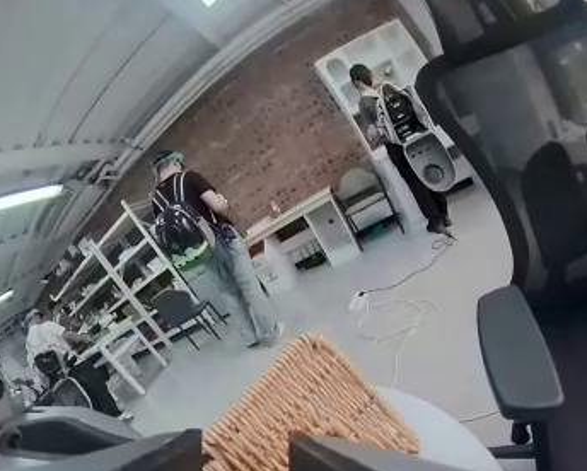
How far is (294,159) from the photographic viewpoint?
10.506 feet

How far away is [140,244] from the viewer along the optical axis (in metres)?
3.022

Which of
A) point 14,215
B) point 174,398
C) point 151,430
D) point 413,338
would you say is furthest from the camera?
point 14,215

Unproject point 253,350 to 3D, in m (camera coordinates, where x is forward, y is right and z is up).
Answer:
(2.057, -0.331, -0.992)

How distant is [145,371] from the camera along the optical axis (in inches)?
114.99

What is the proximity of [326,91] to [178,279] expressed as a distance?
2.920 metres

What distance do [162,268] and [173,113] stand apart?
198.3 cm

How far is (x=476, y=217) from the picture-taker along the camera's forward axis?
85.24 inches

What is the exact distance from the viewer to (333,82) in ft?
8.705

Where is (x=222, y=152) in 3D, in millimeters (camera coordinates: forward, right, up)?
(3274, -869, 1086)

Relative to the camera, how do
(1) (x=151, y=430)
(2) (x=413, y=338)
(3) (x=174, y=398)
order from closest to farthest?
(2) (x=413, y=338), (1) (x=151, y=430), (3) (x=174, y=398)

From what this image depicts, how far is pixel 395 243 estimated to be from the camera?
8.516ft

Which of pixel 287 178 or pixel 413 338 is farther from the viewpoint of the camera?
pixel 287 178

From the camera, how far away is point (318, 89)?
2970 millimetres

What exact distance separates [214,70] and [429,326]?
3145mm

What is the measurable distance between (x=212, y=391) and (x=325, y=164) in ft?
8.954

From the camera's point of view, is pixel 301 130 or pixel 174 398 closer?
pixel 174 398

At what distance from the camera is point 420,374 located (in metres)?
1.046

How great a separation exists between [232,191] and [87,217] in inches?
106.85

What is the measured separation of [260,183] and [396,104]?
1834mm

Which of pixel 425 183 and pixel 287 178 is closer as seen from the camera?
pixel 425 183

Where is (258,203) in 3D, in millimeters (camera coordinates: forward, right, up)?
(3401, -445, 418)

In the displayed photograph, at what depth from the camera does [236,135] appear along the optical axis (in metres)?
3.206
